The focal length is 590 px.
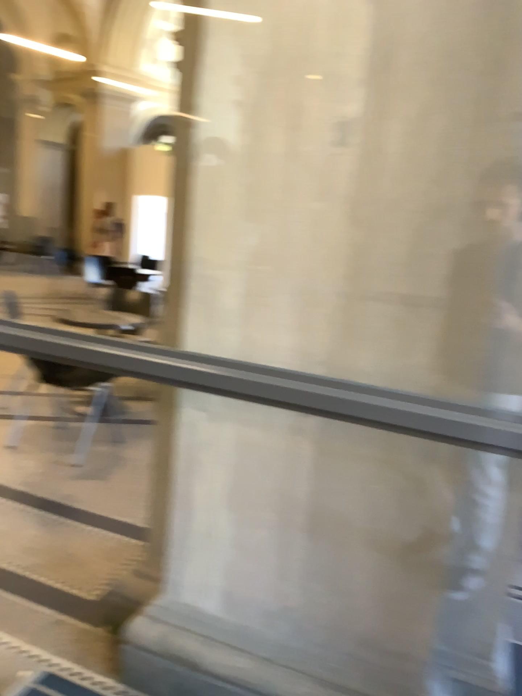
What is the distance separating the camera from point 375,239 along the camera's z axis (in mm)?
1492

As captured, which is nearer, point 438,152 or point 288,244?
point 438,152

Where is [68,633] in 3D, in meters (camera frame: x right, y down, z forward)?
(-0.69, 1.02, 2.08)

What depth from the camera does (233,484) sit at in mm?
1752

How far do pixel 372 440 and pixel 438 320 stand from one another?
14.2 inches

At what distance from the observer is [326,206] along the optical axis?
152 cm

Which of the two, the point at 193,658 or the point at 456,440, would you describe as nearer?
the point at 456,440

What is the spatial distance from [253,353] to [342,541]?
58 cm

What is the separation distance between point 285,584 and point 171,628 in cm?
41

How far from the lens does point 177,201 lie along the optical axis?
1836mm

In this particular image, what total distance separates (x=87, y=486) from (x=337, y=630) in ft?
6.22

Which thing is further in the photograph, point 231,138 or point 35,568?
point 35,568

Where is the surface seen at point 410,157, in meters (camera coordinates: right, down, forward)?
(0.36, -0.46, 1.43)

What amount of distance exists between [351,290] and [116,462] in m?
2.40

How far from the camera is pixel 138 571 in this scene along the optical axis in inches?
84.1

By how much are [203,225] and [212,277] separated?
147 millimetres

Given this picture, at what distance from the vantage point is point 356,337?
155cm

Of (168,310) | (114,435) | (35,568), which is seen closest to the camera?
(168,310)

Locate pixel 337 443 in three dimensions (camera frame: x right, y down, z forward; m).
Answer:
(0.21, 0.27, 1.60)

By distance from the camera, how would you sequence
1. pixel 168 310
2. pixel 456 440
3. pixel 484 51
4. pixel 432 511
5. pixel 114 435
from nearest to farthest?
pixel 456 440 → pixel 484 51 → pixel 432 511 → pixel 168 310 → pixel 114 435

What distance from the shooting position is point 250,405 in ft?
5.51

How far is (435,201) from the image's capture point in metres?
1.43

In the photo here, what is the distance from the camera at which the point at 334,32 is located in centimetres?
145
